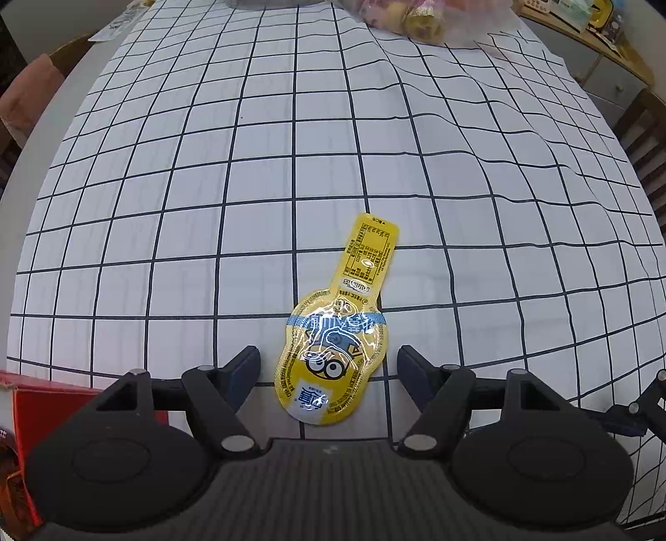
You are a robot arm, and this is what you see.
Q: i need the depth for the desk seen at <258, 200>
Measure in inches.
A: Close to 7.6 inches.
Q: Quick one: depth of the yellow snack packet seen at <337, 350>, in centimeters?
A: I'd say 15.4 centimeters.
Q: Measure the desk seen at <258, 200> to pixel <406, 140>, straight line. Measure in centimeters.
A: approx 11.7 centimeters
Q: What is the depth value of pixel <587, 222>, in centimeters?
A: 19.5 centimeters from the camera.
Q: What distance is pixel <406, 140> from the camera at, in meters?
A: Looks like 0.213 meters.
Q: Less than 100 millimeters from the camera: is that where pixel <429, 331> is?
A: No.
